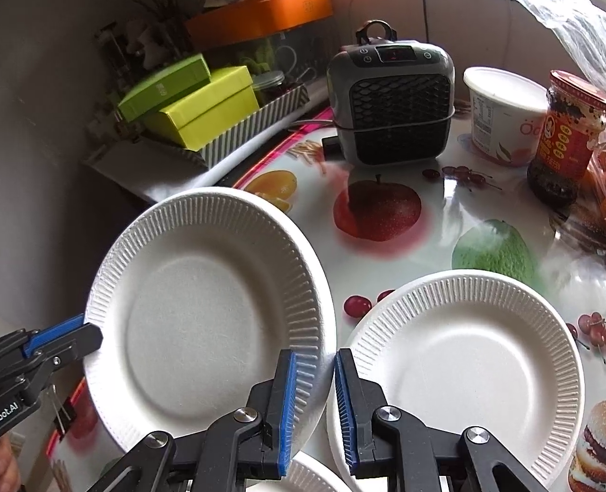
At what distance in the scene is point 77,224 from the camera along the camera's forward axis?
0.79m

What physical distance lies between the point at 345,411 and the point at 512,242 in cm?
22.2

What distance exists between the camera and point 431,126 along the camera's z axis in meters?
0.24

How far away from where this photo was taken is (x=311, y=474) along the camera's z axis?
0.432 feet

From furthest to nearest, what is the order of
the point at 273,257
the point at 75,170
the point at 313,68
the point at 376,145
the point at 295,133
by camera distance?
the point at 75,170 → the point at 313,68 → the point at 295,133 → the point at 376,145 → the point at 273,257

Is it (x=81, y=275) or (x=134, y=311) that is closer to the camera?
(x=134, y=311)

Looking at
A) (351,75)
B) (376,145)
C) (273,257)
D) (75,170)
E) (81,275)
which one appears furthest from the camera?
(81,275)

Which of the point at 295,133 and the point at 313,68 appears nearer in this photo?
the point at 295,133

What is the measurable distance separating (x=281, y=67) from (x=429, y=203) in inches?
15.88

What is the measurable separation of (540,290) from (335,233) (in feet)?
0.61

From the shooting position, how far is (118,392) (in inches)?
5.45

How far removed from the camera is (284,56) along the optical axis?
466 mm

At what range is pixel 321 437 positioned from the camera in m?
0.16

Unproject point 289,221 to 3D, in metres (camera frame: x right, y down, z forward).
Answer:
(-0.007, -0.012, 0.143)

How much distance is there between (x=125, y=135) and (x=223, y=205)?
0.76 m

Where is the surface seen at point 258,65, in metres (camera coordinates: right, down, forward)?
(-0.084, -0.343, 0.469)

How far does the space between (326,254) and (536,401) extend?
0.664ft

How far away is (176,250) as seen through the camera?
169 millimetres

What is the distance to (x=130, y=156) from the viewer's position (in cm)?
59.1

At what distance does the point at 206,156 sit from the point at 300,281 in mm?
327

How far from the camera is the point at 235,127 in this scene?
1.314ft

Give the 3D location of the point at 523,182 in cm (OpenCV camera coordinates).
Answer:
(24.0, -8.0, 24.8)

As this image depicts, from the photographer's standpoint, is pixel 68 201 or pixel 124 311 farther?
pixel 68 201
